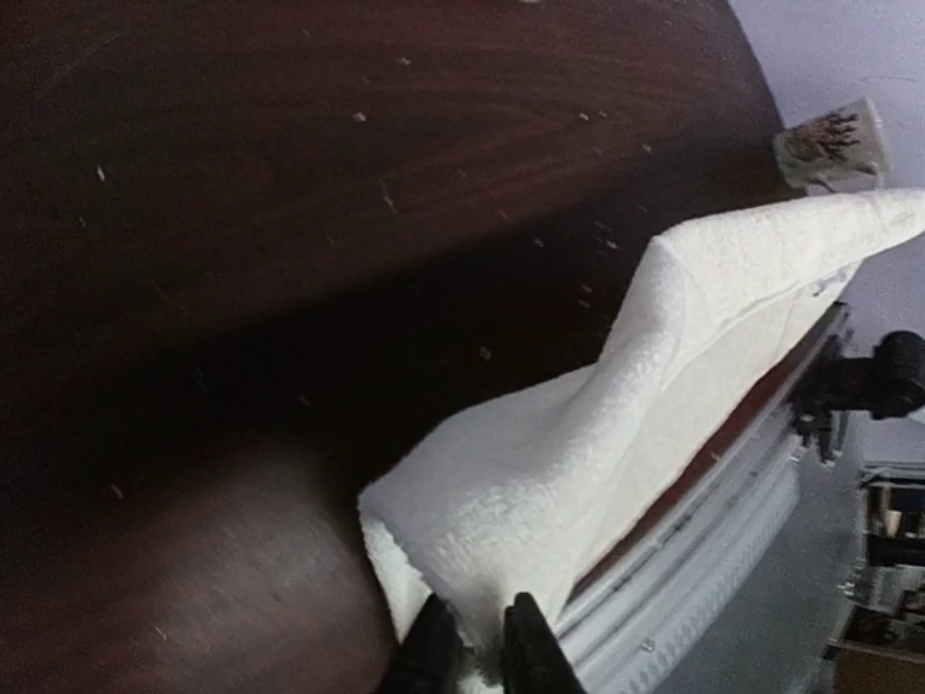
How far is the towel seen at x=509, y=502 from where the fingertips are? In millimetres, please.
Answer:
My estimate: 25 millimetres.
